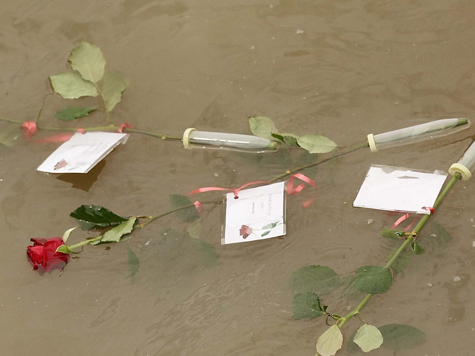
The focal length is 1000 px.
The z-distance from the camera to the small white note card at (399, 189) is 109 cm.
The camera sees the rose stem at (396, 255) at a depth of 105 cm.
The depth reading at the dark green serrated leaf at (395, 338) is 102 cm.
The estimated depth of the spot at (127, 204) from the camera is 118 cm.
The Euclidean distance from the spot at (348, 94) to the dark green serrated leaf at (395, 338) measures 34 cm.
